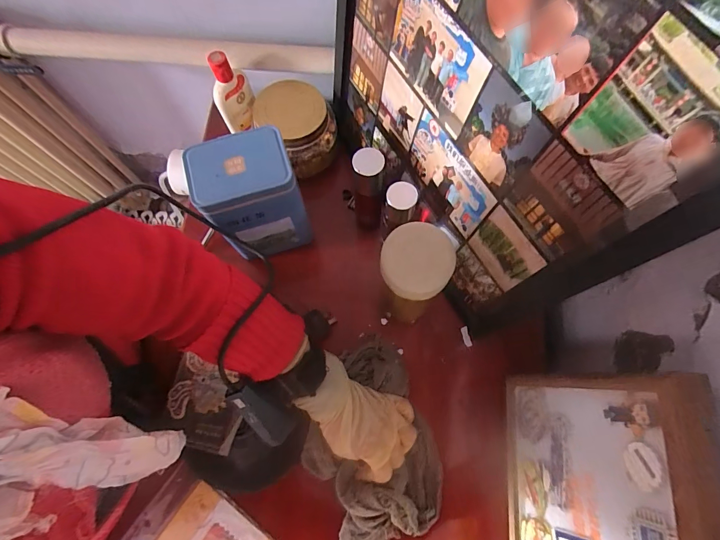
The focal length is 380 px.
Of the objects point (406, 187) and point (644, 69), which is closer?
point (644, 69)

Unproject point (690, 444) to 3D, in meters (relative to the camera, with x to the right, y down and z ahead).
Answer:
(0.224, 0.118, 0.254)

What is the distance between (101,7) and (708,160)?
747mm

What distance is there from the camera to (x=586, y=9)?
203 mm

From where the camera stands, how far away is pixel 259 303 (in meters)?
0.338

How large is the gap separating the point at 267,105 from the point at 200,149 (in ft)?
0.485

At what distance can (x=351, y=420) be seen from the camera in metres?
0.402

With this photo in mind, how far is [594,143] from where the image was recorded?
9.11 inches

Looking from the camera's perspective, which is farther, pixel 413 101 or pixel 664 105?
pixel 413 101

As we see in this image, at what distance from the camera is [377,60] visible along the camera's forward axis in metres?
0.407

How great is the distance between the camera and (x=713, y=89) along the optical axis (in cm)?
17.1

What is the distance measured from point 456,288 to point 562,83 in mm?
286

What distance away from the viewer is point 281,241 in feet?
1.626

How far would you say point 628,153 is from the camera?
8.48 inches

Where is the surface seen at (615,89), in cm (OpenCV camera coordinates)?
(14.1, -10.0, 20.8)

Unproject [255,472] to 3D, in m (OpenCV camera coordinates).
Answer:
(-0.123, 0.237, 0.439)

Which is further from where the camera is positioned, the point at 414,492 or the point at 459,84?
the point at 414,492

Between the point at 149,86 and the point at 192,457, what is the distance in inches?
24.82

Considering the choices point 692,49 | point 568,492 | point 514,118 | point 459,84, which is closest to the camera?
point 692,49

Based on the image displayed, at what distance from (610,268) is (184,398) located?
0.468 meters

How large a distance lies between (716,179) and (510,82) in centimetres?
13.8

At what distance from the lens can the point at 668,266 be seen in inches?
13.60

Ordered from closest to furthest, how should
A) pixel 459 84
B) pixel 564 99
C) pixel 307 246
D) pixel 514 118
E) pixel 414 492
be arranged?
pixel 564 99, pixel 514 118, pixel 459 84, pixel 414 492, pixel 307 246
